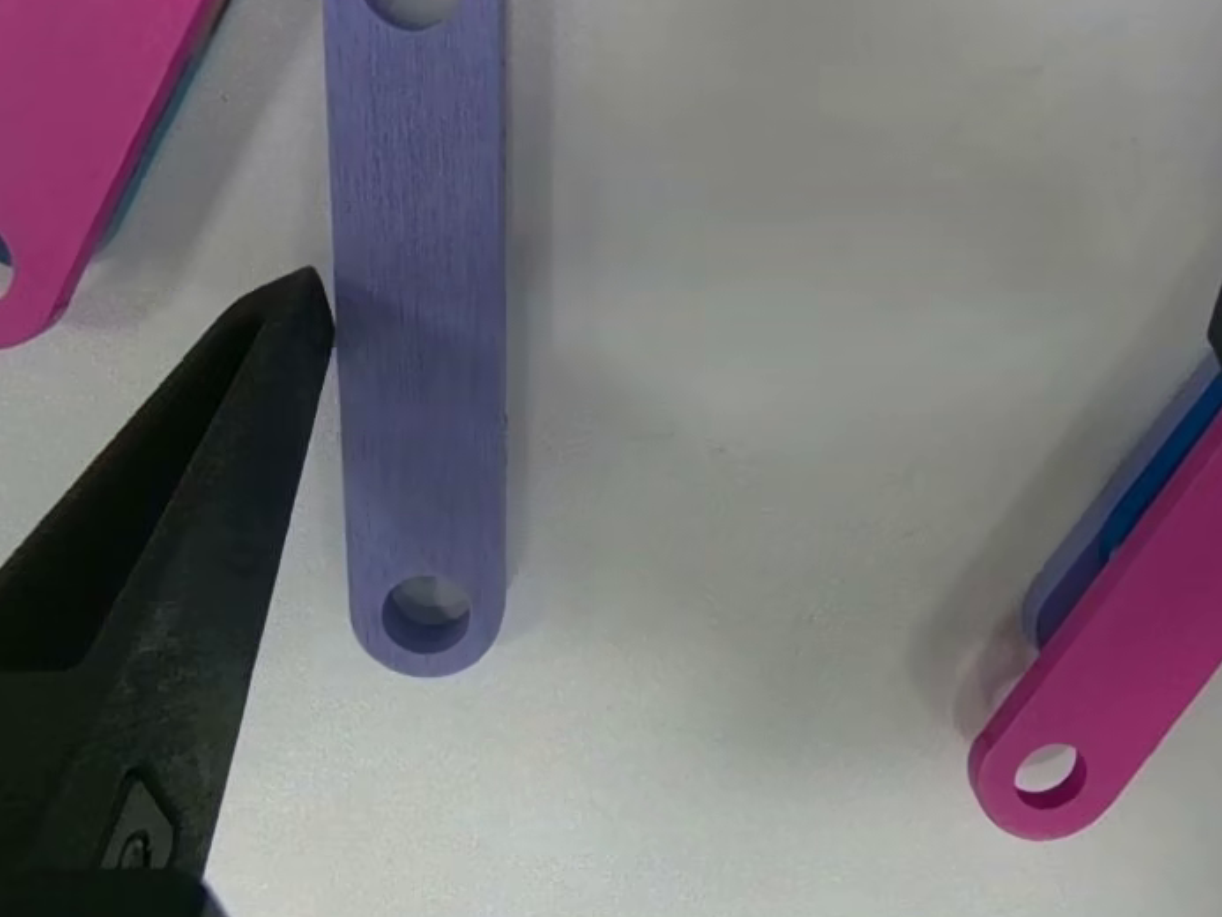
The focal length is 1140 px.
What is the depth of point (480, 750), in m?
0.147
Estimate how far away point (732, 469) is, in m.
0.141
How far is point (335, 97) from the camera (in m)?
0.120
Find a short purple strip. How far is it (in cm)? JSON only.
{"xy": [420, 290], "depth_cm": 12.6}
